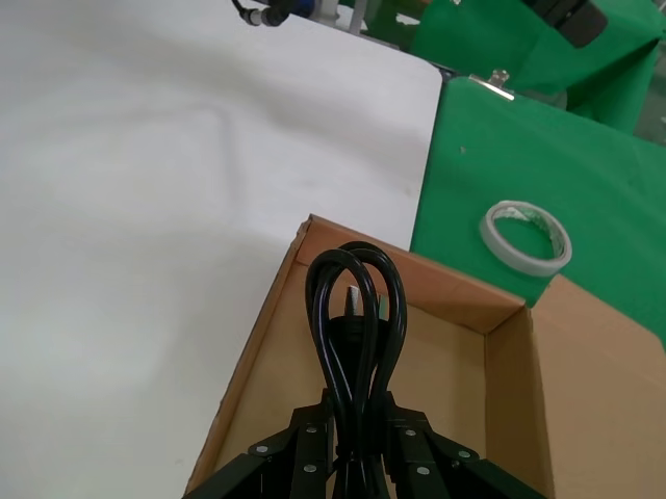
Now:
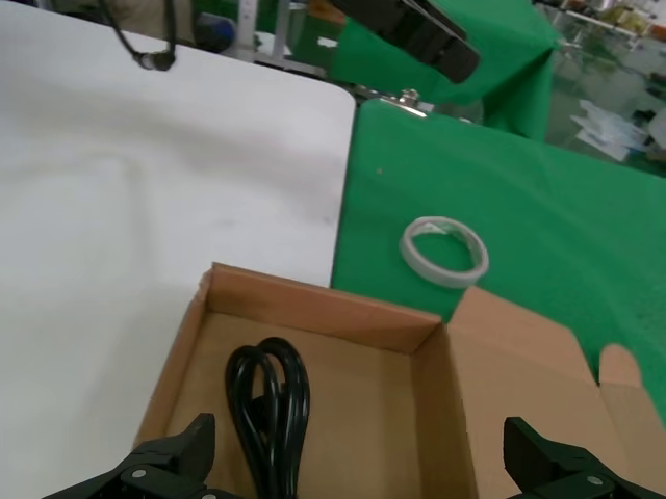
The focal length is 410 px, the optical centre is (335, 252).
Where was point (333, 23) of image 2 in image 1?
[415, 1]
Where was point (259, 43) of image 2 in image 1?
[338, 15]
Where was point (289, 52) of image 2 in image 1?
[366, 27]
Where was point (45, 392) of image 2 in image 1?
[144, 318]
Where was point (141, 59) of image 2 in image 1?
[249, 15]
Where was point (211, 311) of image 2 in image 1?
[297, 262]
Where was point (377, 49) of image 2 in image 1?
[462, 28]
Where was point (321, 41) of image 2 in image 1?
[399, 17]
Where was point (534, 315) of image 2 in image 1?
[620, 313]
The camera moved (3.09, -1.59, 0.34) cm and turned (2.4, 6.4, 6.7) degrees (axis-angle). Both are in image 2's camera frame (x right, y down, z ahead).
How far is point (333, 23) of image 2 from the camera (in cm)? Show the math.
In image 1: (415, 1)
Lens distortion: small
Corrected for the turn = (415, 1) rotated by (-2.4, -6.4, -6.7) degrees = (339, 22)
Shift in x = 339 - 333 = 6 px, too small to triangulate
Estimated depth ≈ 266.3 cm
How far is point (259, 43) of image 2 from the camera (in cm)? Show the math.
In image 1: (338, 15)
Lens distortion: small
Corrected for the turn = (338, 15) rotated by (-2.4, -6.4, -6.7) degrees = (266, 39)
Shift in x = 266 - 259 = 7 px, too small to triangulate
Estimated depth ≈ 206.5 cm
